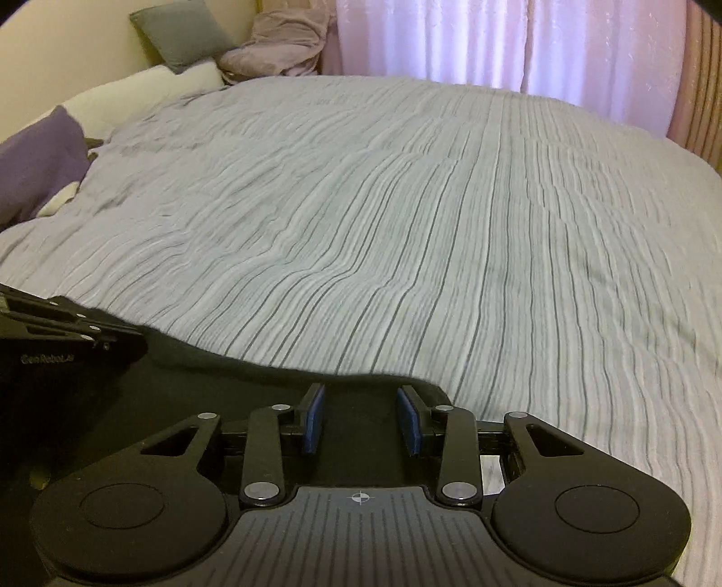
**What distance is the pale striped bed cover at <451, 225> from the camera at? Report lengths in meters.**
0.293

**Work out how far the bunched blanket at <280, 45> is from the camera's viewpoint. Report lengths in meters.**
1.212

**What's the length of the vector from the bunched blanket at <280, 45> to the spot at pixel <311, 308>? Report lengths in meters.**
1.672

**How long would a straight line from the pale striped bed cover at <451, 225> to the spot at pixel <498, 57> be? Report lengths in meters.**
1.569

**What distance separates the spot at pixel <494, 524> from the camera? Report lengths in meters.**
0.048

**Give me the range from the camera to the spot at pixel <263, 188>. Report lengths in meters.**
0.370

